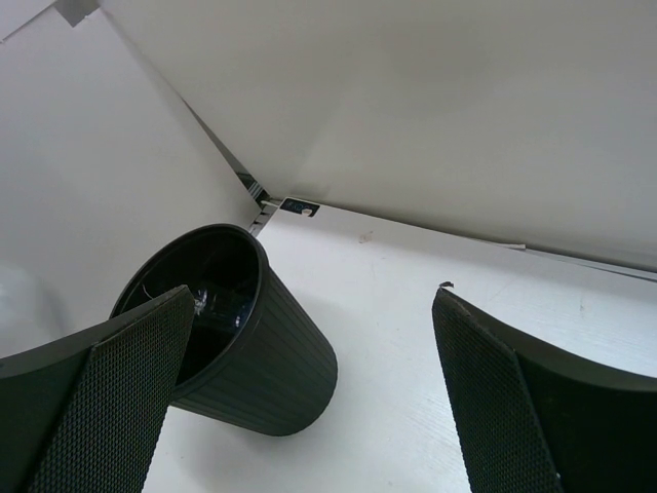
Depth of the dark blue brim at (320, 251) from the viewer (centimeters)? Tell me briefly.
The camera can't see the dark blue brim from here.

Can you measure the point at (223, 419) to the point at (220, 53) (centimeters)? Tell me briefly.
53.2 centimetres or so.

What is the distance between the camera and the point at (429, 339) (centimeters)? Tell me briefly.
About 61.3 centimetres from the camera.

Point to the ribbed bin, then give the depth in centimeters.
(277, 359), 49.0 centimetres

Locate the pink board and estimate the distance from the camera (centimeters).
I can't tell, because I don't see any pink board.

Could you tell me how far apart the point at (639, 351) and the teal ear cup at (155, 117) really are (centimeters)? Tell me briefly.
I don't see the teal ear cup anywhere in the frame.

